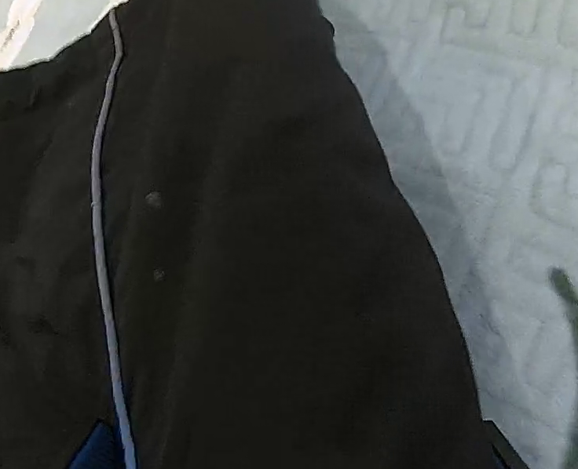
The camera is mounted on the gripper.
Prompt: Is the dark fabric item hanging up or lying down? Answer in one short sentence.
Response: It is lying spread out on a pale surface.

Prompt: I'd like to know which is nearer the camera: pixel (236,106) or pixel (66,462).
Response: pixel (66,462)

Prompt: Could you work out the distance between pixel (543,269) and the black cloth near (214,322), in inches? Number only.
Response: 3.2

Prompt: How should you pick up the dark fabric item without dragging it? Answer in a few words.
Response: Pinch a fold and lift

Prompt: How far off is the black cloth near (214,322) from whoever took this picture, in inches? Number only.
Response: 4.0

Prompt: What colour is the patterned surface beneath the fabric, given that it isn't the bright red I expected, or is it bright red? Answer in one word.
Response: Grey

